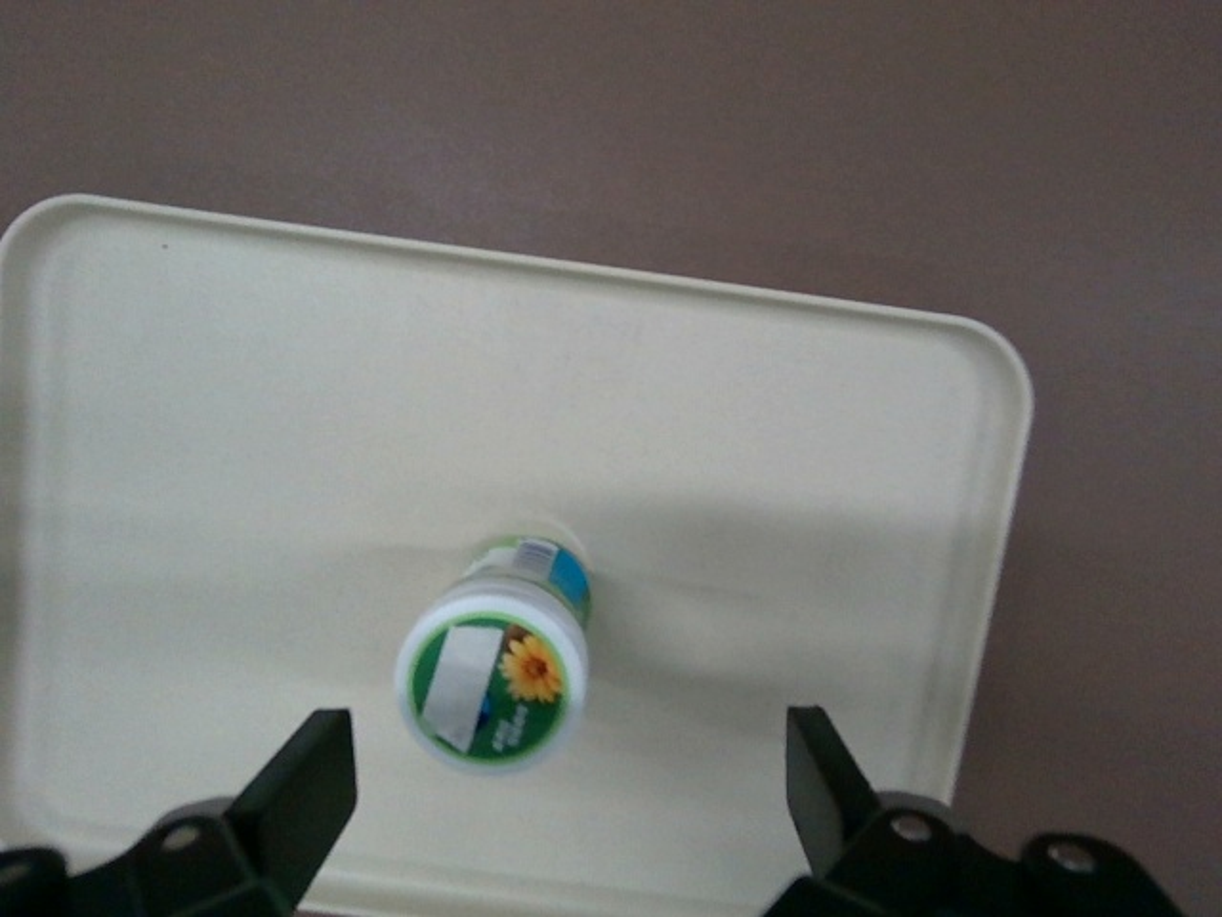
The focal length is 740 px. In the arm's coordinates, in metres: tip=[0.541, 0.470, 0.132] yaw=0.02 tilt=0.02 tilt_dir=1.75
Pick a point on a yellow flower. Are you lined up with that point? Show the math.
Yellow flower: pixel (527, 663)
Where the gripper would land: (598, 556)
Error right in the picture ~ -0.016 m
Error up in the picture ~ -0.009 m
Picture right, in the arm's axes = (cos(yaw), sin(yaw)) = (cos(0.02), sin(0.02)) = (1.000, 0.020)
Picture up, in the arm's axes = (-sin(yaw), cos(yaw)) = (-0.020, 1.000)
Move = error right * picture right + error up * picture up = -0.016 * (1.000, 0.020) + (-0.009) * (-0.020, 1.000) = (-0.016, -0.009) m
New position = tip + move = (0.541, 0.470) + (-0.016, -0.009) = (0.525, 0.461) m
Length of the move = sqrt((-0.016)**2 + (-0.009)**2) = 0.018 m
Lined up (within 0.02 m)? 0.018 < 0.02, so yes
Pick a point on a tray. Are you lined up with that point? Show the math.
Tray: pixel (273, 425)
Where the gripper would land: (598, 556)
Error right in the picture ~ -0.124 m
Error up in the picture ~ 0.055 m
Picture right, in the arm's axes = (cos(yaw), sin(yaw)) = (cos(0.02), sin(0.02)) = (1.000, 0.020)
Picture up, in the arm's axes = (-sin(yaw), cos(yaw)) = (-0.020, 1.000)
Move = error right * picture right + error up * picture up = -0.124 * (1.000, 0.020) + 0.055 * (-0.020, 1.000) = (-0.125, 0.053) m
New position = tip + move = (0.541, 0.470) + (-0.125, 0.053) = (0.416, 0.523) m
Length of the move = sqrt((-0.125)**2 + 0.053**2) = 0.136 m
Lined up (within 0.02 m)? 0.136 >= 0.02, so no
